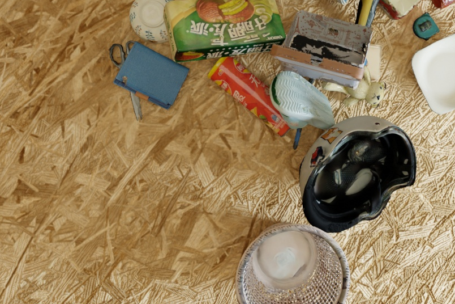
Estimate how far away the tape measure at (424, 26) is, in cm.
122.0
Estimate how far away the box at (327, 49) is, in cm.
106.5
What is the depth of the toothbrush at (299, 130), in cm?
119.3
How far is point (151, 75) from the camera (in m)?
1.11
